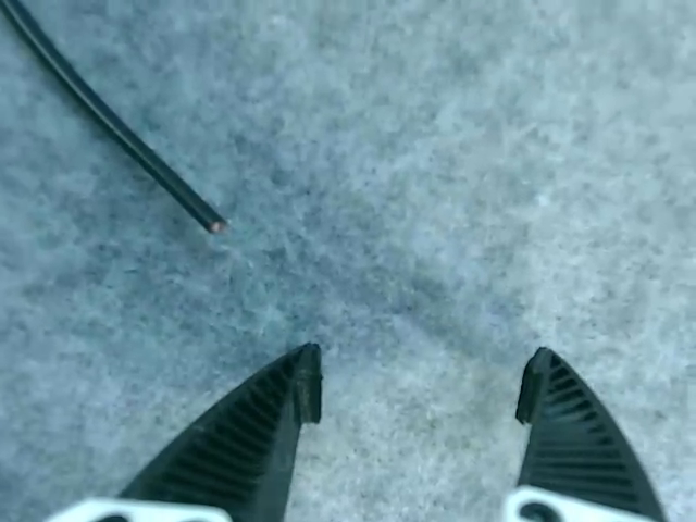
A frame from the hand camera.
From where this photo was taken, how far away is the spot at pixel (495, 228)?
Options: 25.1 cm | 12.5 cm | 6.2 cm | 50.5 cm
12.5 cm
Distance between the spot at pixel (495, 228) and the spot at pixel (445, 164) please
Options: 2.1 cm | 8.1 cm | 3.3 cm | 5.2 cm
2.1 cm
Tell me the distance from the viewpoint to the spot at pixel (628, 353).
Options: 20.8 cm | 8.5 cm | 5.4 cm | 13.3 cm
13.3 cm
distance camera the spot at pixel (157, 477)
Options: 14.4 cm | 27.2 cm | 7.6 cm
7.6 cm
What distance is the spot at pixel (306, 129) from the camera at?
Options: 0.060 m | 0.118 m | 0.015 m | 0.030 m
0.118 m
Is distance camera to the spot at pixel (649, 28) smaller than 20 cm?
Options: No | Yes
Yes
